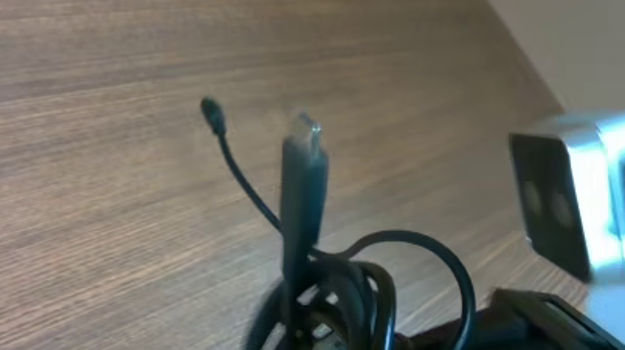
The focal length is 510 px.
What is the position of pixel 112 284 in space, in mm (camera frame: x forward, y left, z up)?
(328, 126, -70)

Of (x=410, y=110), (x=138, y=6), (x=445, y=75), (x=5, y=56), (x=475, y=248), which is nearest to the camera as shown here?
(x=5, y=56)

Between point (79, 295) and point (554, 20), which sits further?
point (554, 20)

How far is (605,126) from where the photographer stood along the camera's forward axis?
12.2 cm

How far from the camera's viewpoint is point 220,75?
0.456 meters

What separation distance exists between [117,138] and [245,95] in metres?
0.121

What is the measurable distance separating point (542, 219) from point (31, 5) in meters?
0.402

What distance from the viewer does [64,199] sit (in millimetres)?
342

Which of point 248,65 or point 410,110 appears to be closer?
point 248,65

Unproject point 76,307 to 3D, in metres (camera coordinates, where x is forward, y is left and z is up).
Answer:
(0.312, 0.142, -0.081)

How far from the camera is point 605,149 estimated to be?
4.79 inches

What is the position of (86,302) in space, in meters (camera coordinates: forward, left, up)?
(0.315, 0.137, -0.079)

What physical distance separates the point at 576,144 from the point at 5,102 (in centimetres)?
35.9

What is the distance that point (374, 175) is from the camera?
0.483 m

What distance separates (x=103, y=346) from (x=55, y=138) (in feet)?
0.478

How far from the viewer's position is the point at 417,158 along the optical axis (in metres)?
0.525

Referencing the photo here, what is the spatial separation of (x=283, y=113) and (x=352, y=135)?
0.243 feet

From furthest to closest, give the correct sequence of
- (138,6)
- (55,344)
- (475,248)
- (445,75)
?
(445,75), (475,248), (138,6), (55,344)

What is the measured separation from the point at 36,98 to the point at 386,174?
0.295m

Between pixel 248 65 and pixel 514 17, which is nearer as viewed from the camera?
pixel 248 65

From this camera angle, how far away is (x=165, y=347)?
1.056ft

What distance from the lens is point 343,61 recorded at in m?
0.546

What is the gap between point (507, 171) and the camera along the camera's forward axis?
591mm
